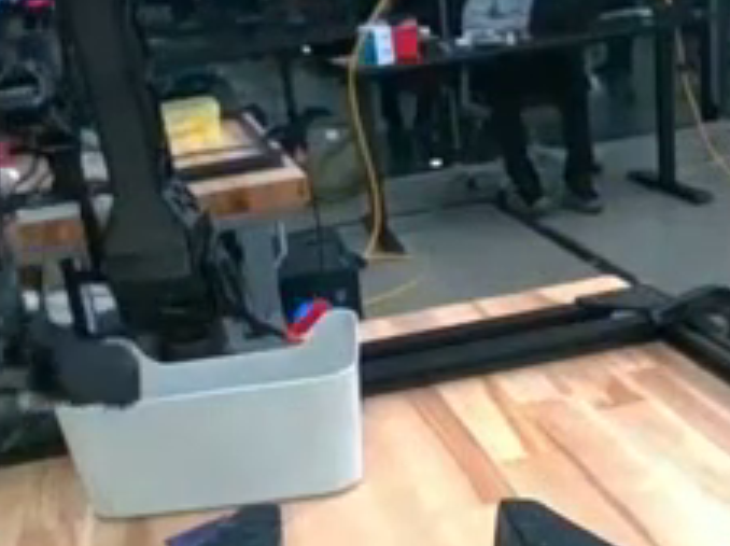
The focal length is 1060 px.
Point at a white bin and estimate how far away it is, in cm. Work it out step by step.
Position in the image: (237, 434)
Endpoints: (78, 467), (356, 395)
Size in pixels = √((356 − 78)² + (467 − 395)²) = 287 px
True size ≈ 18.1 cm
Distance from the camera = focal length × true size ÷ size in pixels = 1060 × 18.1 ÷ 287 = 66.9 cm
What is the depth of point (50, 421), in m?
0.787
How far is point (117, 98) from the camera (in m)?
0.701
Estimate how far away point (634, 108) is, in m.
4.946
